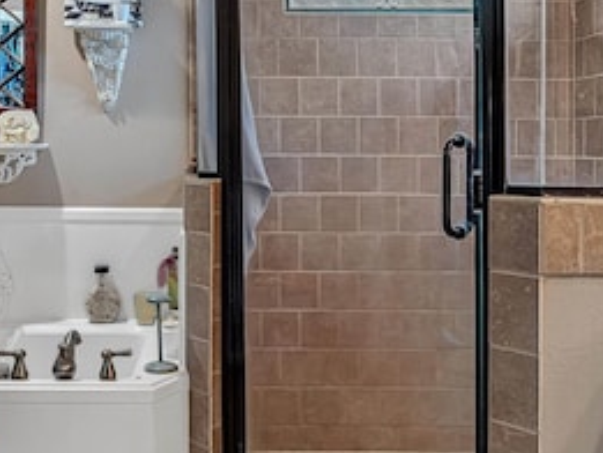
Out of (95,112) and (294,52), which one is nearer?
(294,52)

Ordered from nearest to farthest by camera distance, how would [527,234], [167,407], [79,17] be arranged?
1. [527,234]
2. [167,407]
3. [79,17]

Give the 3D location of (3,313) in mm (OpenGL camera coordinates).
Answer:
(-1181, -331, -3214)

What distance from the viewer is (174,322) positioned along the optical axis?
2.96 m

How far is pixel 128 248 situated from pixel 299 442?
1067 millimetres

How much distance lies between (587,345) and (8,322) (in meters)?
2.37

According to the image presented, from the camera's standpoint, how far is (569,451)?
1676 mm

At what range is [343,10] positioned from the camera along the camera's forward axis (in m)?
2.65

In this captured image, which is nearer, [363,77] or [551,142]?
[551,142]

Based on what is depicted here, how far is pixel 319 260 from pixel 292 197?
258 mm

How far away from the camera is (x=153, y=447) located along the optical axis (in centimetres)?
239

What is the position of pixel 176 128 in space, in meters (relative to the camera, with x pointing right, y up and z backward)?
(-0.50, 0.41, -3.15)

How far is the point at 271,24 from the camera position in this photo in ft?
8.31

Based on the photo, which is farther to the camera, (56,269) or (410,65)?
(56,269)

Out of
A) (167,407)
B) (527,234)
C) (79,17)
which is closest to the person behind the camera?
(527,234)

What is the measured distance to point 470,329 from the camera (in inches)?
80.1

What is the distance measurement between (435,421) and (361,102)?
111 cm

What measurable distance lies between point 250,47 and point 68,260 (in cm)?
127

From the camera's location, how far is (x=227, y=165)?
2469 mm

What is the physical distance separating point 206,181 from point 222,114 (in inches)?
8.6

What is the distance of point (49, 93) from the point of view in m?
3.12

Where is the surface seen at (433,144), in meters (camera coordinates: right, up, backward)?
(0.44, 0.27, -2.52)

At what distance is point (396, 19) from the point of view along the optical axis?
256 cm
